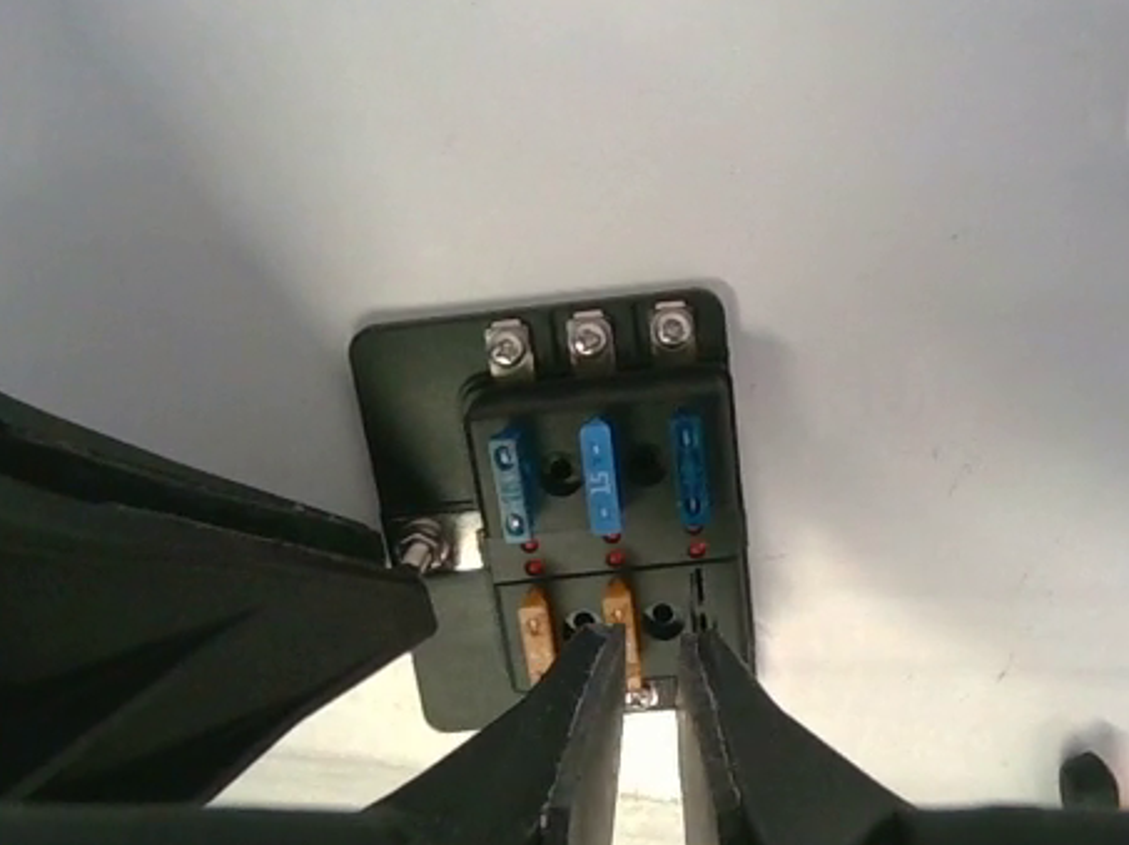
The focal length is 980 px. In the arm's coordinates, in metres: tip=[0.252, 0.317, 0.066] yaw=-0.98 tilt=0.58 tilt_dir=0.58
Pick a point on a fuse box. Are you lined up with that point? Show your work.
Fuse box: at (586, 512)
Going straight down, the gripper lands at: (636, 577)
Error right in the image ~ -0.008 m
Error up in the image ~ 0.013 m
Image right, in the arm's axes = (cos(yaw), sin(yaw)) = (cos(-0.98), sin(-0.98)) = (0.557, -0.830)
Image up, in the arm's axes = (-sin(yaw), cos(yaw)) = (0.830, 0.557)
Move = error right * image right + error up * image up = -0.008 * (0.557, -0.830) + 0.013 * (0.830, 0.557) = (0.006, 0.014) m
Goal = tip + move = (0.252, 0.317) + (0.006, 0.014) = (0.258, 0.331) m
Distance to move = sqrt(0.006**2 + 0.014**2) = 0.015 m
Lined up (within 0.02 m)? 0.015 < 0.02, so yes
